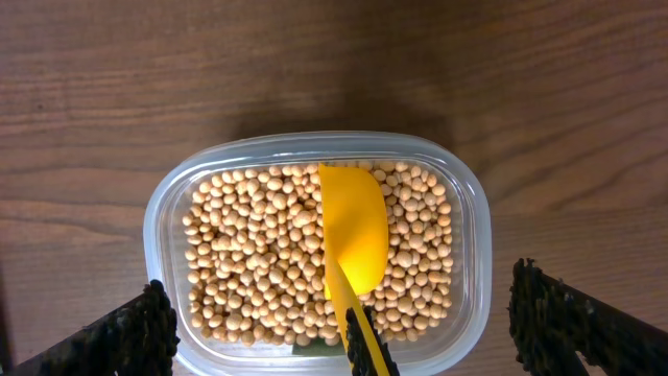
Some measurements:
To line the gripper up with the yellow scoop, it should move 1.0 centimetres right and 0.1 centimetres up.
The approach-axis offset between the TCP and the yellow scoop is 6.4 centimetres.
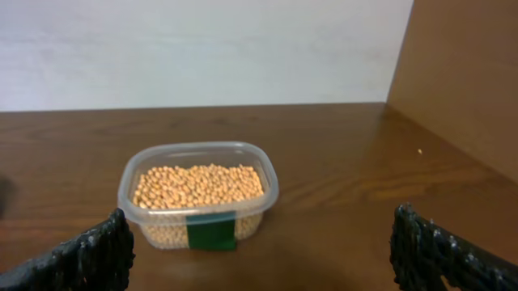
The approach-axis offset between the TCP and the green label is 12.6 centimetres.
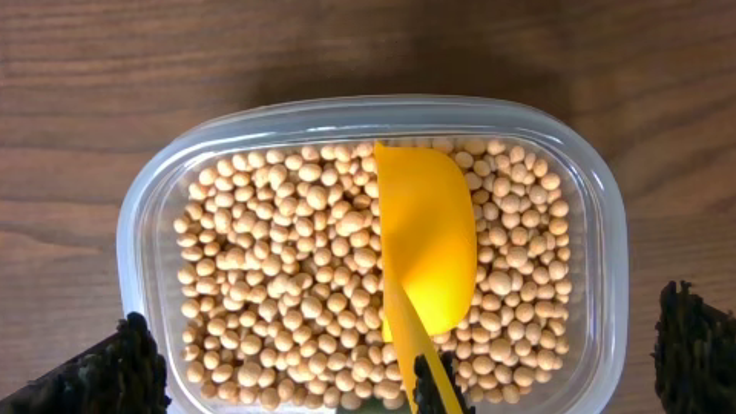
The approach-axis offset between the TCP and the yellow scoop is 6.1 centimetres.
